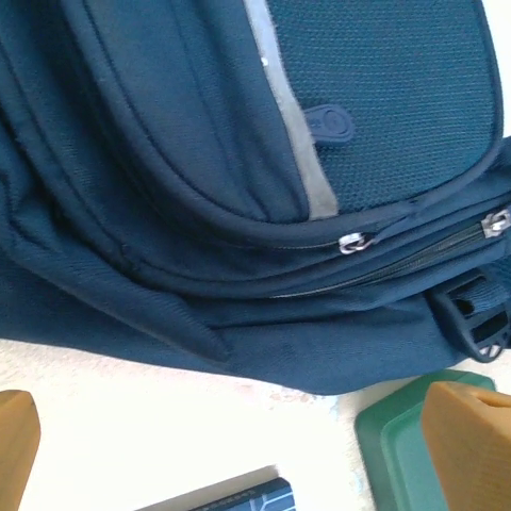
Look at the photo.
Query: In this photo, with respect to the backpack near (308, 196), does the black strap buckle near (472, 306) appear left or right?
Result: right
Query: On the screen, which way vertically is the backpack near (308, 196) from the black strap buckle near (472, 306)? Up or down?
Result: up
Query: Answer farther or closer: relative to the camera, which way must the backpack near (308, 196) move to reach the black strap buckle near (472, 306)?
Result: farther
